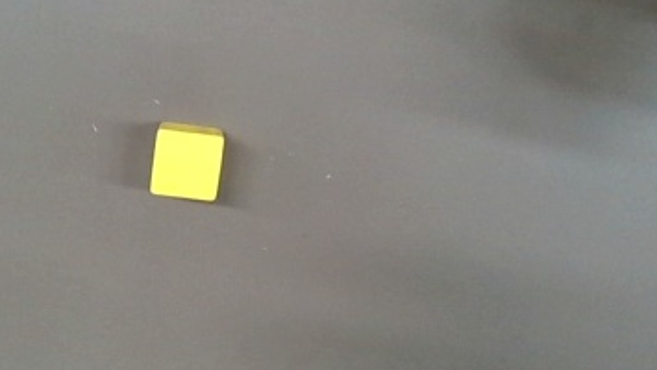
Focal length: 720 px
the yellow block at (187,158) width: 5.0cm
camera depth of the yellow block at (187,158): 52.8cm
